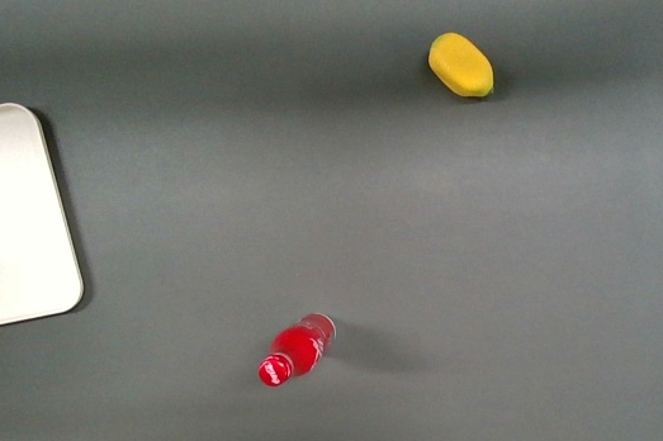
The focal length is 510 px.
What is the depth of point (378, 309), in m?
0.621
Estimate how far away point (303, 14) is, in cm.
56.9
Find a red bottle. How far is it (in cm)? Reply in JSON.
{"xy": [294, 350], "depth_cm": 49.4}
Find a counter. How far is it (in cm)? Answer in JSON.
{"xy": [557, 264], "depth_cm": 60.4}
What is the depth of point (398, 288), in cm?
61.6
